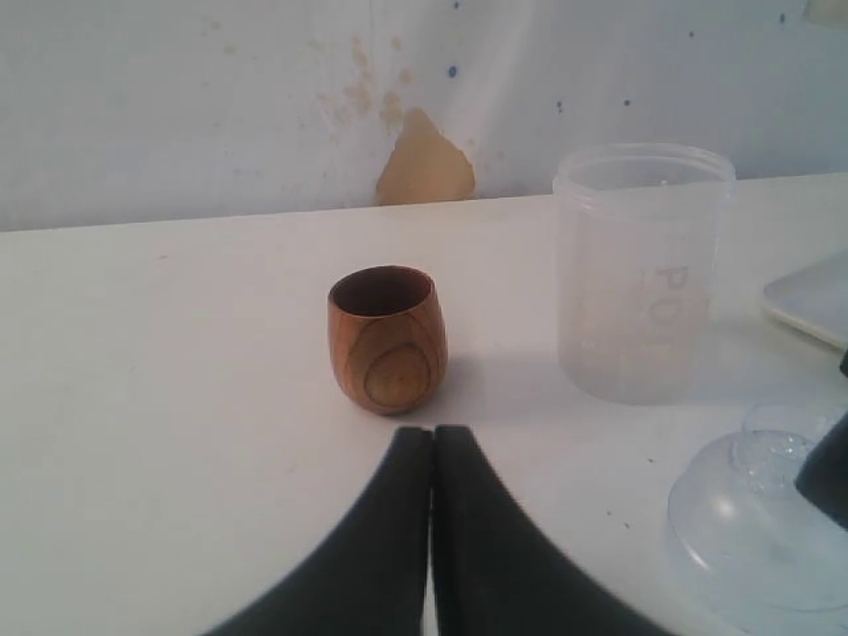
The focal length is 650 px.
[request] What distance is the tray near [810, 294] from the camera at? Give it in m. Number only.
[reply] 0.484
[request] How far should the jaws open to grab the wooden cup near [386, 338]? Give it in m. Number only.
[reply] 0.071
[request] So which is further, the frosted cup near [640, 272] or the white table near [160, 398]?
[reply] white table
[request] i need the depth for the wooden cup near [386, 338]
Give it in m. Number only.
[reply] 0.372
